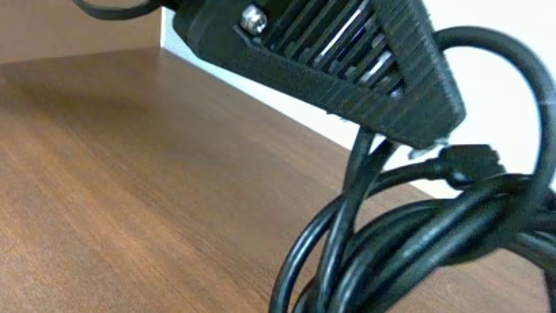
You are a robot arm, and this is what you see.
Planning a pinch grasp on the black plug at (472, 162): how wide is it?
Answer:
~0.014 m
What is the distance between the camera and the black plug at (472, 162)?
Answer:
~0.119 m
